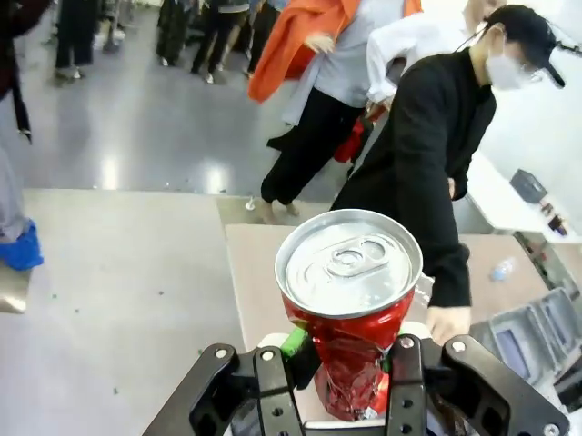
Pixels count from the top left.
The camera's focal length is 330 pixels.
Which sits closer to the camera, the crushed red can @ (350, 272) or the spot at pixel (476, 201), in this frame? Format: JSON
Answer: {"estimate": "crushed red can @ (350, 272)"}
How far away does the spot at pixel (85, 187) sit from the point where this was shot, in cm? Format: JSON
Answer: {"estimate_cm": 171.9}
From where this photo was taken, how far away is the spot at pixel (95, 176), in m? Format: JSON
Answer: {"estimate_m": 1.776}
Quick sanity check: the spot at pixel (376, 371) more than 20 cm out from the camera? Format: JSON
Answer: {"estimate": false}
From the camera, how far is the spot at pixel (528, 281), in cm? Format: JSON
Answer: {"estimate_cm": 98.6}
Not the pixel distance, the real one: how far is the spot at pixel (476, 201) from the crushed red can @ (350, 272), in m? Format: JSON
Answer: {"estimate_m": 1.407}
